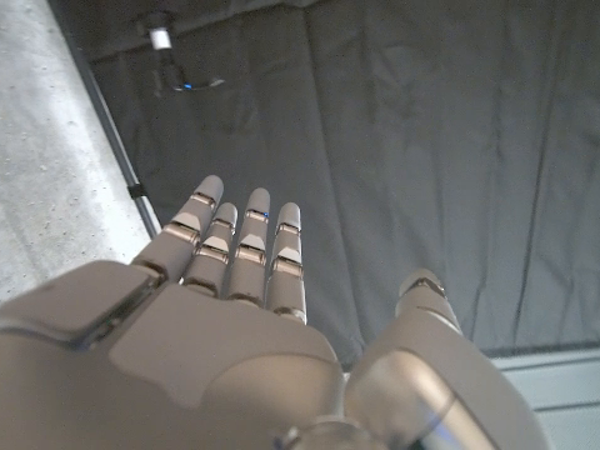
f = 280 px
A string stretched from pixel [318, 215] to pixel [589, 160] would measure 0.582 m.
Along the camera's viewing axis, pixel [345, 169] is 0.617 m out.
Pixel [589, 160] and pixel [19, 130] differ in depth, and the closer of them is pixel [19, 130].
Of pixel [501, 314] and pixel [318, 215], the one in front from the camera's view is pixel [318, 215].
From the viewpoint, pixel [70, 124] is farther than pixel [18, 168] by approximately 0.140 m.
